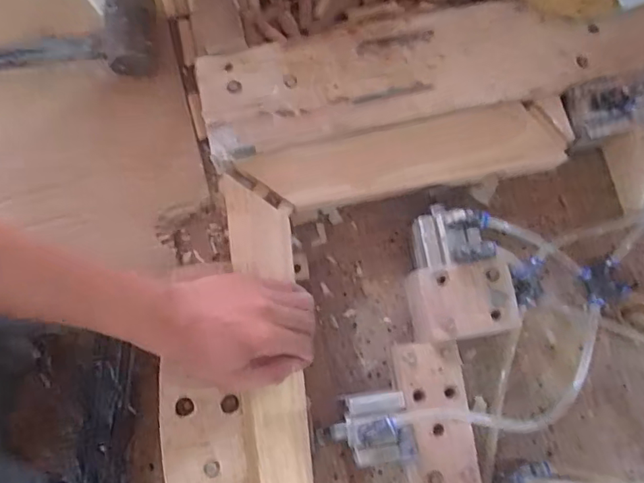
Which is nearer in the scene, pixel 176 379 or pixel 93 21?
pixel 176 379

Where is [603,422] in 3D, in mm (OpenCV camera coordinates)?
(264, 170, 495)

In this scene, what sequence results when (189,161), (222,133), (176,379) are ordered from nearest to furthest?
(176,379)
(222,133)
(189,161)

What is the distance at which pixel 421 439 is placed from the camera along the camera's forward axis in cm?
43.2

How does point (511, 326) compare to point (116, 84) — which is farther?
point (116, 84)

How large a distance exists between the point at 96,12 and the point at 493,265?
1.584 feet

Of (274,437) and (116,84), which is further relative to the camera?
(116,84)

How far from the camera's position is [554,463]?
1.595ft

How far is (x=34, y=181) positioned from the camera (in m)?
0.518

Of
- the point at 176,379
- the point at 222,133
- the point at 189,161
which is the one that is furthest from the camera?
the point at 189,161

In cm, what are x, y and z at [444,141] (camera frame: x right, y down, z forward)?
(11.3, -9.2, 48.6)

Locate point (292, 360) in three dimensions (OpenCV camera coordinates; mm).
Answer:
(-24, 96, 424)

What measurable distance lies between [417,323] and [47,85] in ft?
1.428

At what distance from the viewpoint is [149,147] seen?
527 millimetres

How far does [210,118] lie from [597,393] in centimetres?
44.4

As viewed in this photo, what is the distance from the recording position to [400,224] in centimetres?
51.9

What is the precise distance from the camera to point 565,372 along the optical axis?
508mm

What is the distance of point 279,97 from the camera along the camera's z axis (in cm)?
47.7

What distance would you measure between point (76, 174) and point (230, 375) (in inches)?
10.46

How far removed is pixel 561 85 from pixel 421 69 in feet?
0.451

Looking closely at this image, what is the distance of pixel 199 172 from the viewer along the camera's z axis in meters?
0.522

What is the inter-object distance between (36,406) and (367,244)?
336 mm

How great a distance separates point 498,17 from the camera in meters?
0.500
